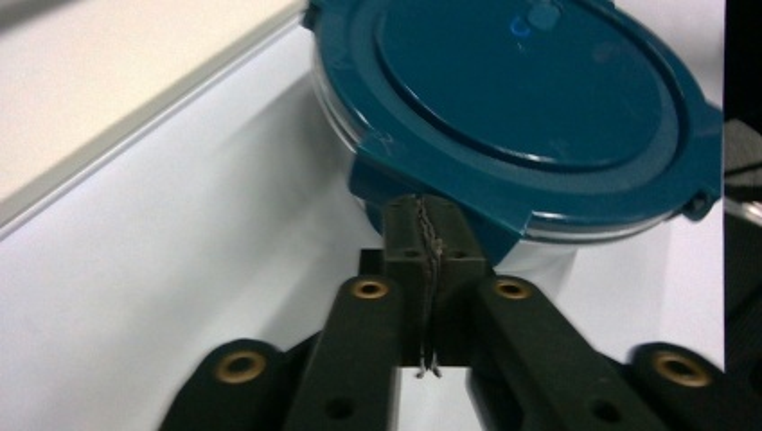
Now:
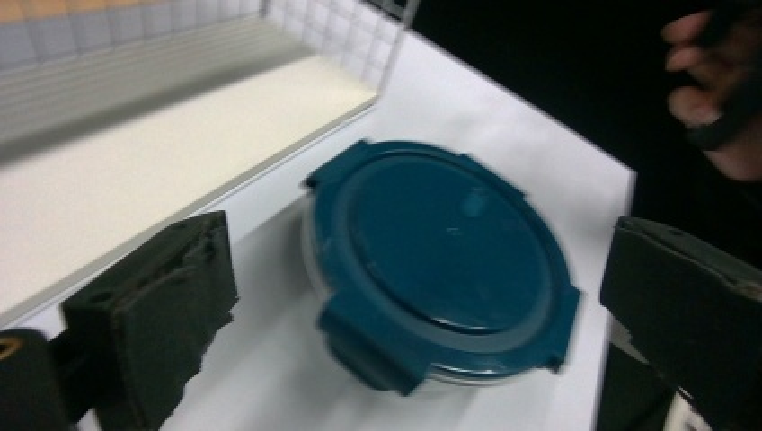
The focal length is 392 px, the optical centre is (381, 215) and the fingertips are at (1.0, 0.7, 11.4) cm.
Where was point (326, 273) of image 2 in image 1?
[351, 113]
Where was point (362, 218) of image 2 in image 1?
[390, 41]
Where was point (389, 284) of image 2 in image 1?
[442, 117]
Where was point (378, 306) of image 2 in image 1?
[431, 144]
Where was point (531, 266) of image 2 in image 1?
[640, 84]
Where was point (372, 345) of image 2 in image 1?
[435, 197]
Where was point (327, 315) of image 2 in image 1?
[360, 163]
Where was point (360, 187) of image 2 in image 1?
[381, 8]
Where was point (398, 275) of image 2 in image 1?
[454, 104]
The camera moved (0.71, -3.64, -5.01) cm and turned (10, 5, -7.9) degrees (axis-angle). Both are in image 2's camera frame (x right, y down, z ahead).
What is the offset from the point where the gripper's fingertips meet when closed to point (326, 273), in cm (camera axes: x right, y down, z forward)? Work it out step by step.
In image 1: (351, 113)
Lens distortion: small
Corrected for the turn = (351, 113) rotated by (-10, -5, 7.9) degrees = (327, 177)
Disparity in y = 177 - 273 = -96 px
Pixels from centre = 177 - 215 = -38 px
Depth = (focal length · move down - pixels from centre · move ahead) / disparity = (392 · (-3.64) - (-38) · (-5.01)) / (-96) = (-1426.88 - 190.38) / (-96) = -1617.26 / (-96) = 16.8 cm
Right of the camera = (x - centre x) · depth / focal length = (326 - 381) · 16.8 / 392 = -2.4 cm
Down from the camera = (y - centre y) · depth / focal length = (273 - 215) · 16.8 / 392 = 2.5 cm
From the fingertips = (right, down, depth) - fingertips = (-2.4, 2.5, 16.8) - (1.0, 0.7, 11.4) = (-3.4, 1.8, 5.4) cm
Between the fingers? no
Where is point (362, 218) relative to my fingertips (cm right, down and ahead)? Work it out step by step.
In image 1: (390, 41)
Lens distortion: small
Corrected for the turn = (390, 41) rotated by (-10, -5, 7.9) degrees = (374, 118)
Disparity in y = 118 - 218 = -100 px
Pixels from centre = 118 - 215 = -97 px
Depth = (focal length · move down - pixels from centre · move ahead) / disparity = (392 · (-3.64) - (-97) · (-5.01)) / (-100) = (-1426.88 - 485.97) / (-100) = -1912.85 / (-100) = 19.1 cm
Right of the camera = (x - centre x) · depth / focal length = (362 - 381) · 19.1 / 392 = -0.9 cm
Down from the camera = (y - centre y) · depth / focal length = (218 - 215) · 19.1 / 392 = 0.1 cm
From the fingertips = (right, down, depth) - fingertips = (-0.9, 0.1, 19.1) - (1.0, 0.7, 11.4) = (-1.9, -0.6, 7.7) cm
Between the fingers? no
